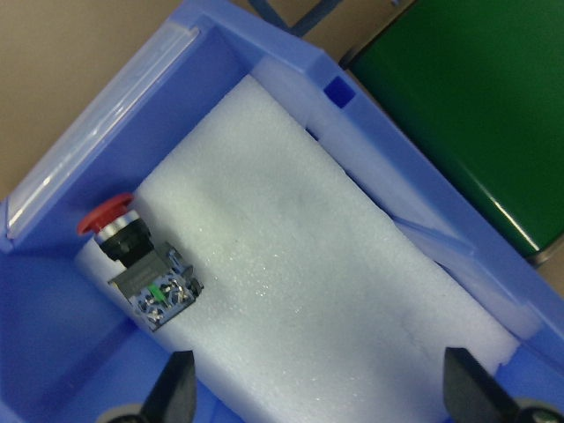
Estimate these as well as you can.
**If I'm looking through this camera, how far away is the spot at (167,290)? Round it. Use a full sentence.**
The range from the camera to the spot at (167,290) is 25 cm.

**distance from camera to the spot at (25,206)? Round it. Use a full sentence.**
The spot at (25,206) has a depth from the camera of 24 cm.

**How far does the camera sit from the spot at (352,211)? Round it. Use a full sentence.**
The distance between the lens and the spot at (352,211) is 27 cm.

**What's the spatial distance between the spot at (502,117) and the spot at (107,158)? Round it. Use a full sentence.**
In the real scene, the spot at (502,117) and the spot at (107,158) are separated by 22 cm, point to point.

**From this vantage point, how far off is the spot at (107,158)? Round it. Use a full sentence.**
From the lens, the spot at (107,158) is about 24 cm away.

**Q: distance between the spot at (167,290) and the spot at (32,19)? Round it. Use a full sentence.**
The actual distance between the spot at (167,290) and the spot at (32,19) is close to 22 cm.

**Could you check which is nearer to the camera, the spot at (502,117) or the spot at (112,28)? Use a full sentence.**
For the spot at (502,117) versus the spot at (112,28), closer to the camera is the spot at (502,117).

